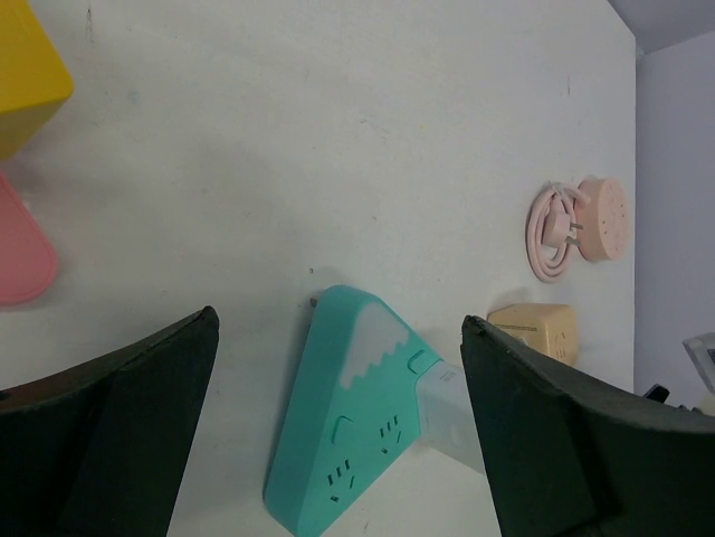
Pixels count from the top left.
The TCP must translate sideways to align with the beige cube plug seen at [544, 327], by 15.8 centimeters to the right.
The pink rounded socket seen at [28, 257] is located 12.0 centimeters from the end effector's fingertips.
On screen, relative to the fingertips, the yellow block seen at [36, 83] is higher.
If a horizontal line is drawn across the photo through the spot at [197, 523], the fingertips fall above it.
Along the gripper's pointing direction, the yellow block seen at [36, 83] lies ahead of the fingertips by 2.2 centimeters.
